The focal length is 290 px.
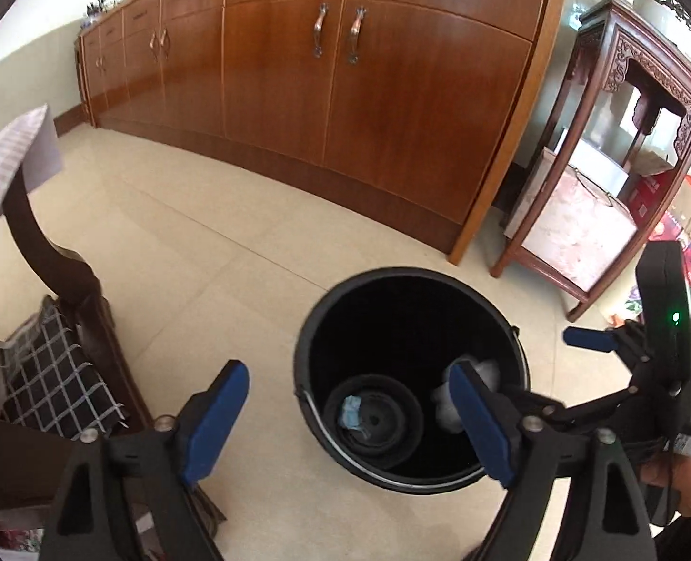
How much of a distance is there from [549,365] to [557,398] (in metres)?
0.085

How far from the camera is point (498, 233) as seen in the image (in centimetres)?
84.0

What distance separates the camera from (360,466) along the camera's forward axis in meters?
0.188

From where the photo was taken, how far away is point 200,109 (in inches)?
30.47

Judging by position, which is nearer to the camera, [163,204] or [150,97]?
[163,204]

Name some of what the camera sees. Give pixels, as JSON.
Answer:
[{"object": "blue mask", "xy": [353, 412]}]

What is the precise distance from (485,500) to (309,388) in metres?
0.418

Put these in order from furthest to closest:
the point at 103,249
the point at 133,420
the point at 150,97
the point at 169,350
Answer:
1. the point at 150,97
2. the point at 103,249
3. the point at 169,350
4. the point at 133,420

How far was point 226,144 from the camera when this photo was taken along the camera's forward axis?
32.98 inches

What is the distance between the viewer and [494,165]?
1.650 ft

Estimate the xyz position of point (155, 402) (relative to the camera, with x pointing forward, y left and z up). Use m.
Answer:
(0.397, 0.331, -0.211)

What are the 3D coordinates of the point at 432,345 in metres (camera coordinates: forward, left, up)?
(0.398, -0.125, -0.093)

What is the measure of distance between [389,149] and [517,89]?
12.54 inches

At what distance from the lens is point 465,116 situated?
1.548 ft

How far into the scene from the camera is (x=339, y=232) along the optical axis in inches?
28.65

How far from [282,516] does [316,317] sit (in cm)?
32.4

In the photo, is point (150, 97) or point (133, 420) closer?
point (133, 420)

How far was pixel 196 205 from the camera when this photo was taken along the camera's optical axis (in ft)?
2.428
